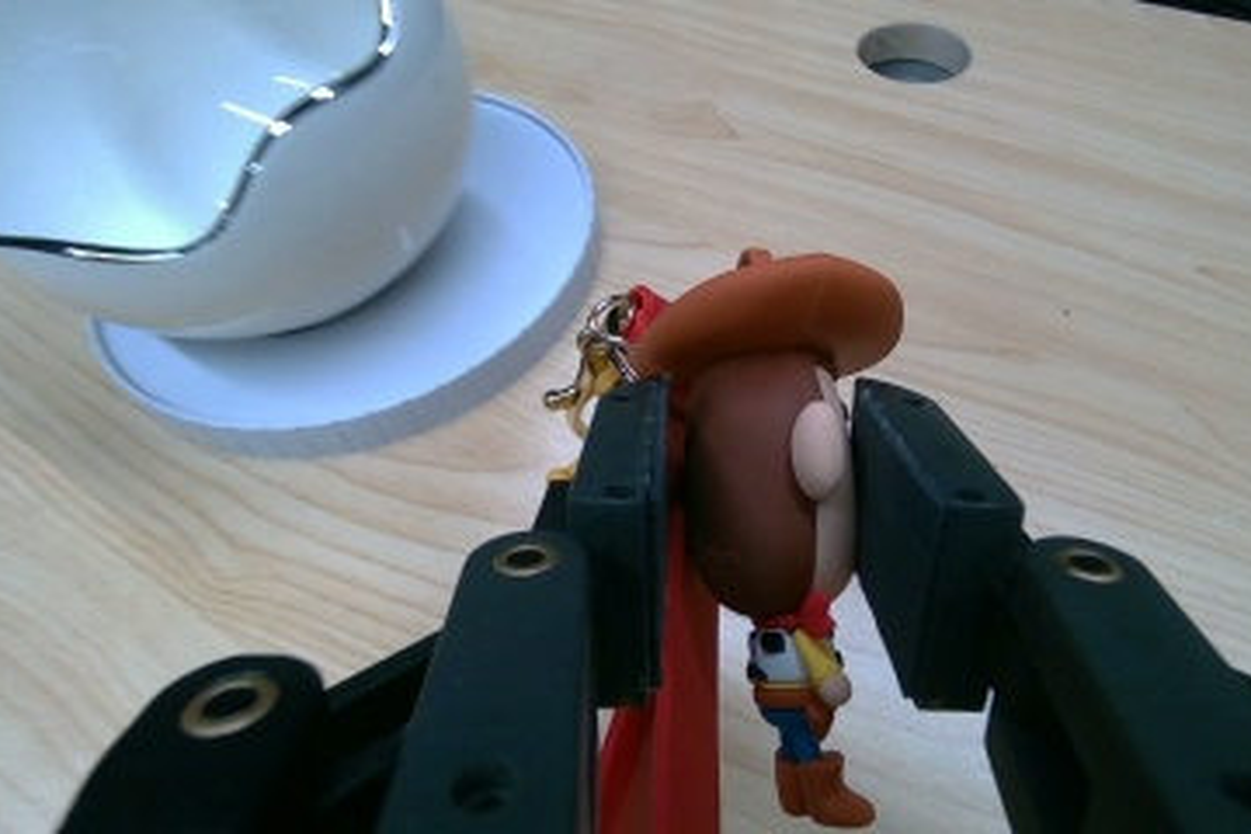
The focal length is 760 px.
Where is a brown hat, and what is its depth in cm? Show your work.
Location: (807, 304)
Endpoints: (661, 315), (900, 310)
Size in pixels = sqrt((900 - 661)^2 + (315 - 310)^2) = 239 px
Real size: about 3.2 cm
Depth = focal length * real size / size in pixels = 760 * 3.2 / 239 = 10.2 cm
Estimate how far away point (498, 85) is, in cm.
32.9
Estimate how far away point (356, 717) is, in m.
0.066
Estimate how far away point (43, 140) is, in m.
0.219
